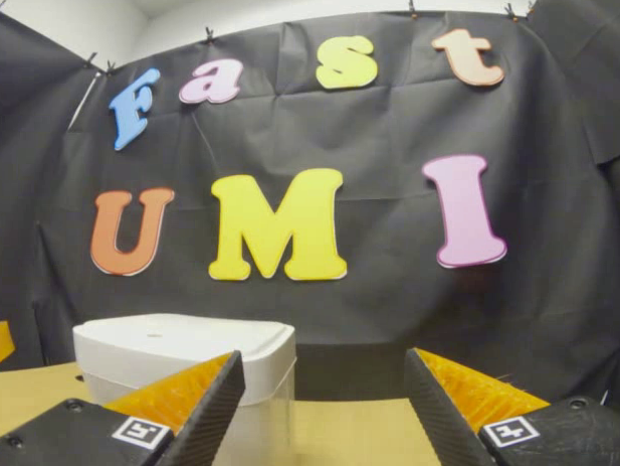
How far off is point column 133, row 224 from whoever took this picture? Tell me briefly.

I'd estimate 86.3 centimeters.

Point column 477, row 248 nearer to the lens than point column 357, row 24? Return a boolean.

true

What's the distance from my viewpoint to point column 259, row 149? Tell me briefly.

About 84.5 centimeters from the camera.

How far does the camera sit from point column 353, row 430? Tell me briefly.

Depth: 52.9 centimeters.

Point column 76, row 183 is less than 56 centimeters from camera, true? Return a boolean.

false

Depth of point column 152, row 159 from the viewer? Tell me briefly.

92.2 centimeters, roughly.

